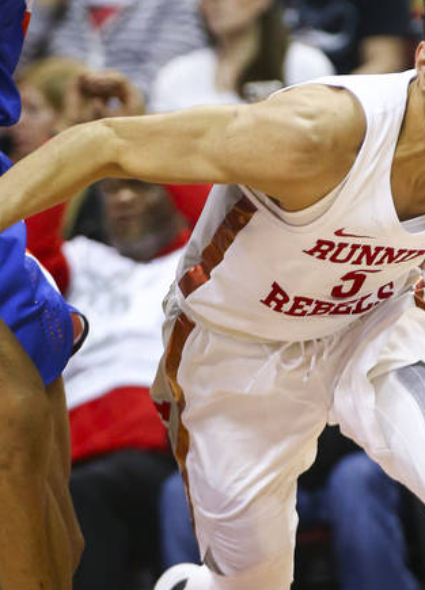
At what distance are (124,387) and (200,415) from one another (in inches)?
144

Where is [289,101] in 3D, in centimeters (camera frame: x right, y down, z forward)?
(14, -35, 716)

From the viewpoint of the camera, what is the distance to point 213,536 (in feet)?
26.5

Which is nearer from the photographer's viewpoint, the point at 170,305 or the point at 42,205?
the point at 42,205

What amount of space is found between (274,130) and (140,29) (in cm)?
850

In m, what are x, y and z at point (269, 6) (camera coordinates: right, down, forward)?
(0.19, -0.99, 13.63)

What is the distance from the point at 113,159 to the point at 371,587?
13.1 ft

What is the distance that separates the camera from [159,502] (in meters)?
11.4

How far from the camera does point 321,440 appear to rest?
446 inches

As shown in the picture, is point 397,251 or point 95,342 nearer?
point 397,251

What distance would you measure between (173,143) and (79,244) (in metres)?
5.40

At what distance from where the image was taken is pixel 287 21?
15.0 metres

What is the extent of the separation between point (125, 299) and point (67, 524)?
4.47m

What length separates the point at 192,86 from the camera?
14.1 metres

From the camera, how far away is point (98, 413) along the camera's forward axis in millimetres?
11682

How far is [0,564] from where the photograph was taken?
23.2ft

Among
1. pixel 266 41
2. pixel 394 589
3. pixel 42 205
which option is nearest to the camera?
pixel 42 205

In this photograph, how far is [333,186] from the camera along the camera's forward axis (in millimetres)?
7188

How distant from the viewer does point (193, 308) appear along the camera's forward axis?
8018 mm

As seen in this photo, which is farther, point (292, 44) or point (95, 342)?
point (292, 44)

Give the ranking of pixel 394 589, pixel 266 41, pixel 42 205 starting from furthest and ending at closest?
pixel 266 41
pixel 394 589
pixel 42 205

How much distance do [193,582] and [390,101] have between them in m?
1.66

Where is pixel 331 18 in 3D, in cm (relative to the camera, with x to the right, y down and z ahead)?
(45, -104, 1490)
